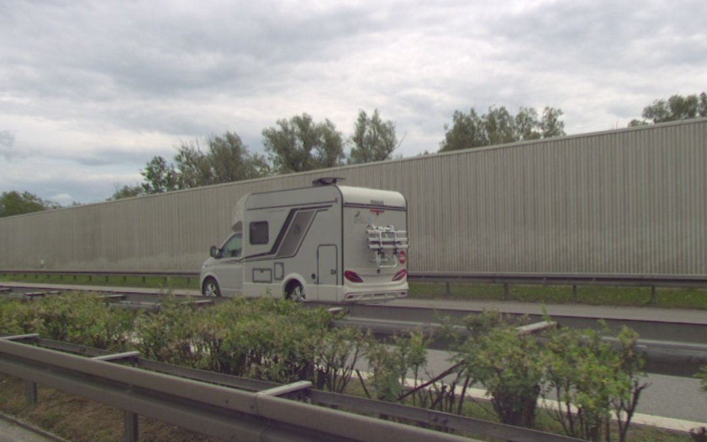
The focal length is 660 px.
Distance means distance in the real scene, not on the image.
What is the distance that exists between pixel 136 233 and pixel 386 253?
26.0 metres

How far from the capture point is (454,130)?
5550 cm

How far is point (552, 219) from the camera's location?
61.0ft

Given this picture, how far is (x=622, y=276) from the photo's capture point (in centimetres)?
1532

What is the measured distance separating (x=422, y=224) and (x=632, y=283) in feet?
21.1

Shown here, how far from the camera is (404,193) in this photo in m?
12.2

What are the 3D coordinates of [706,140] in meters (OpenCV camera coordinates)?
(8.69, -1.91, 15.81)

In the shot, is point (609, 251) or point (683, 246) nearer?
point (683, 246)

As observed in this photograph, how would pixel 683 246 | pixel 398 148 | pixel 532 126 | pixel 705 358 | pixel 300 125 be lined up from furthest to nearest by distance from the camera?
pixel 300 125 > pixel 398 148 > pixel 532 126 > pixel 683 246 > pixel 705 358

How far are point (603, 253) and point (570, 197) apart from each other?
180cm

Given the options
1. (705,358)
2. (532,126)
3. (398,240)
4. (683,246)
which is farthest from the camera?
(532,126)

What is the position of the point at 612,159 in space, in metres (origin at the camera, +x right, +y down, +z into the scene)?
(6.99, -1.60, 17.45)

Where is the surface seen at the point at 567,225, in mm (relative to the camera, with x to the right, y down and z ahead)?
(6070, 123, 18275)

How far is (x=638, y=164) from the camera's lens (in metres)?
17.0

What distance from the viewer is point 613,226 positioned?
1739cm

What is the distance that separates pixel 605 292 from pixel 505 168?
4757 millimetres

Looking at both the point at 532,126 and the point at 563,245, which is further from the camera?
the point at 532,126

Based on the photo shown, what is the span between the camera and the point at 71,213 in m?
41.5

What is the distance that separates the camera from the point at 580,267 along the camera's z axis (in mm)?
18009

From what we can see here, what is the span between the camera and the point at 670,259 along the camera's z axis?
644 inches

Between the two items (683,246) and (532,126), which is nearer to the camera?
(683,246)

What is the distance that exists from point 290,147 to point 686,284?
61.5 m

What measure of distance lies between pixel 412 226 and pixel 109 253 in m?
29.8
